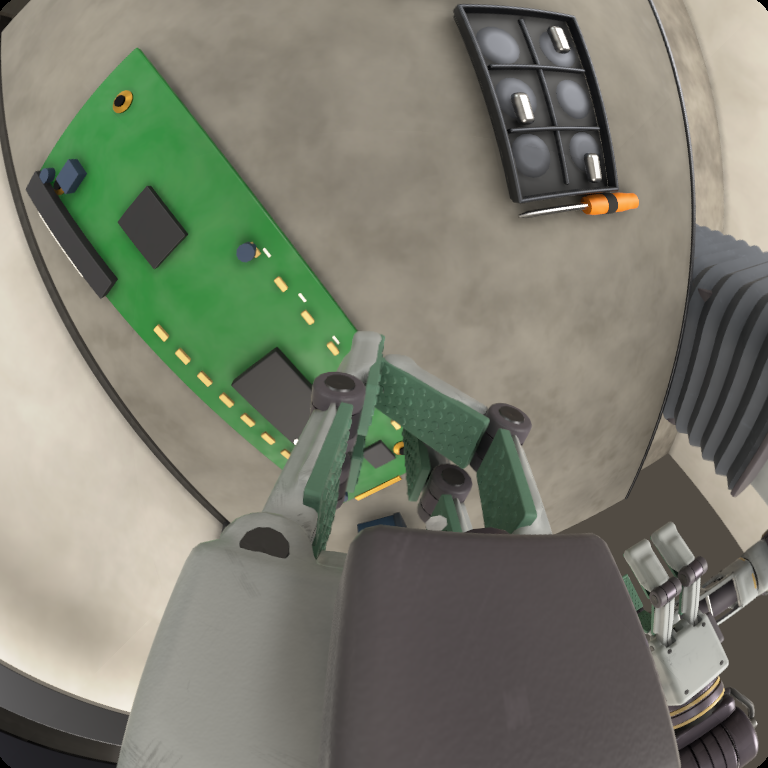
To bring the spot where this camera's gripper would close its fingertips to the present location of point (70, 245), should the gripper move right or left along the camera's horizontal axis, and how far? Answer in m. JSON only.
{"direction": "left", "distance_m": 0.268}

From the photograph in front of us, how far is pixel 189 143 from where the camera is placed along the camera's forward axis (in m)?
0.16

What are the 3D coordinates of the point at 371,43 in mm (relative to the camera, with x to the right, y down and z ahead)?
(-9, -246, 139)

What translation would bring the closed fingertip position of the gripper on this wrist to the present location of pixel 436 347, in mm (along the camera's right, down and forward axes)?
(43, -43, 151)

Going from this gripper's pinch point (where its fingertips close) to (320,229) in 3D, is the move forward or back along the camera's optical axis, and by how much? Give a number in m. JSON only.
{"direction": "forward", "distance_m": 0.083}

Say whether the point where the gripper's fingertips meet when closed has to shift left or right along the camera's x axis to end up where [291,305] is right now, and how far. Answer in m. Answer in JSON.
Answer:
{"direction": "left", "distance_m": 0.077}

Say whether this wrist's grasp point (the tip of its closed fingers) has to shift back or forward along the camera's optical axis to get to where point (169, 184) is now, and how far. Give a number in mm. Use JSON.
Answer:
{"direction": "forward", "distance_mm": 34}

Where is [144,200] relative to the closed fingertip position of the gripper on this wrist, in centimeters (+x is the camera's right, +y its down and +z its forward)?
(-18.2, -14.7, 3.0)

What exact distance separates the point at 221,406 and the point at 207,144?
0.23 m

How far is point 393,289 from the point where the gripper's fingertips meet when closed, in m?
0.14

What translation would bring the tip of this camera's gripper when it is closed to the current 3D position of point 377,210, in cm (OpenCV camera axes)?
(-0.9, -13.9, 8.0)

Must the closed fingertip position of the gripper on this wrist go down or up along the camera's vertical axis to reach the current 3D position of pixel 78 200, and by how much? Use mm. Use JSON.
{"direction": "up", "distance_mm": 164}

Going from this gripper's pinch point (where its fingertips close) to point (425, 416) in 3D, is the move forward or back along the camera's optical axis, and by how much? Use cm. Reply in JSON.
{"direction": "back", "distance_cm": 2.8}

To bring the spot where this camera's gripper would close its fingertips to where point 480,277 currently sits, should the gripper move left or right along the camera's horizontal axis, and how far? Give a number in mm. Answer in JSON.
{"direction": "right", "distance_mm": 77}

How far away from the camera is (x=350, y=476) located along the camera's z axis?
11.7 cm

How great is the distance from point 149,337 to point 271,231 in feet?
0.48

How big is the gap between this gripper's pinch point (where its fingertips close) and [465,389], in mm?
197

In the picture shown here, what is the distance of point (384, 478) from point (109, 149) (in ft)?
1.40

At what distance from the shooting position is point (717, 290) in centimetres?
26.1

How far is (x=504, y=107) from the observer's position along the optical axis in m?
0.17
